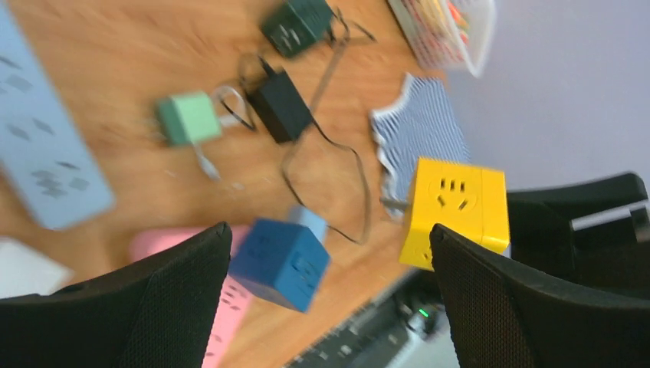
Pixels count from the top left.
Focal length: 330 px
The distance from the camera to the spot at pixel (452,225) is 7.6 in.
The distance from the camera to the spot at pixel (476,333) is 4.0 in.
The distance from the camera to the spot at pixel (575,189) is 9.3 in.
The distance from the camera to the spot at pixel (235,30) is 13.9 in.
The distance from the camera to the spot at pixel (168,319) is 3.7 in.
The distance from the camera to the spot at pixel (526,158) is 28.5 in.
